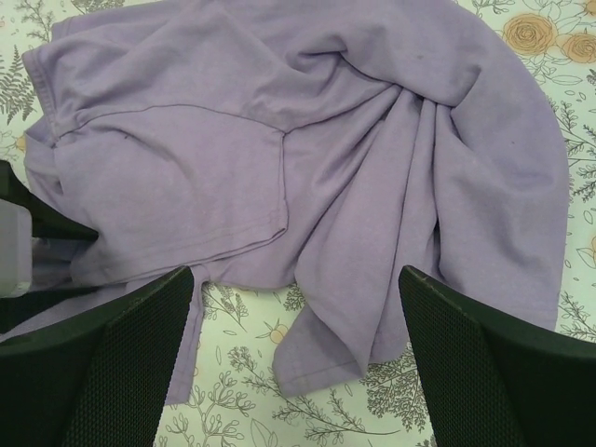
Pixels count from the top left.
How far should the end effector advance along its axis to be level with the fabric at [406, 132]? A rough figure will do.
143 millimeters

how much do we shift the wrist sideways to center the fingers on the fabric at [406, 132]
A rough figure will do.
Right 79 millimeters

